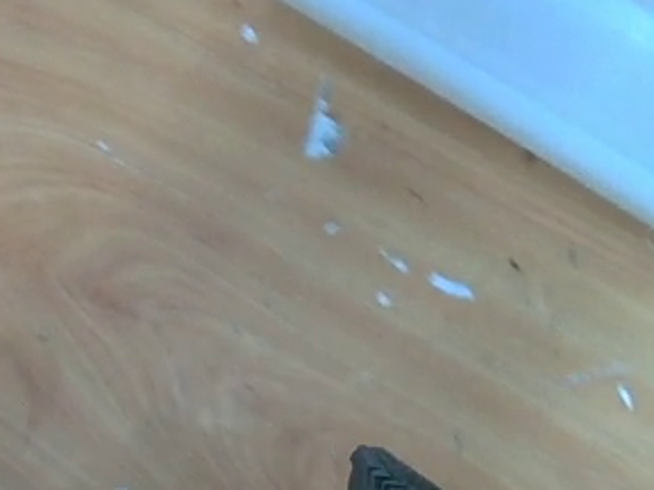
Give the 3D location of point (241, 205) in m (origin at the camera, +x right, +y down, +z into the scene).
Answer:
(-0.019, -0.008, 0.209)

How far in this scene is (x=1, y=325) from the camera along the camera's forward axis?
0.678 ft

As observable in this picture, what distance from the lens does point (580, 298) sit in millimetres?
198

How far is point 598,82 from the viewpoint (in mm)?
168

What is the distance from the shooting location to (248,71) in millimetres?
216

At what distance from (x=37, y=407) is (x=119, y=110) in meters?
0.068

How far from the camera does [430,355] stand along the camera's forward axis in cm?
19.8

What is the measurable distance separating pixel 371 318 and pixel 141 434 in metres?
0.053

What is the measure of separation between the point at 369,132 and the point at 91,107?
6.2cm

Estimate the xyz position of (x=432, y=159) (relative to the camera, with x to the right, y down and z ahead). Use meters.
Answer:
(0.020, -0.017, 0.208)

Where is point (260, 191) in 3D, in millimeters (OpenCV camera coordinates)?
(-15, -11, 209)

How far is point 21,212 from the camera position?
21.3cm

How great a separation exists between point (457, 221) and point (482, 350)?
2.7cm

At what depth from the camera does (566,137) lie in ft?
0.567

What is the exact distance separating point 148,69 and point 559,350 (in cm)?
10.5

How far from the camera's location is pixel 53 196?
0.699 ft

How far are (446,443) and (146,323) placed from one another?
0.216 ft

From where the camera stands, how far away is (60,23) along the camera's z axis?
22.3 centimetres
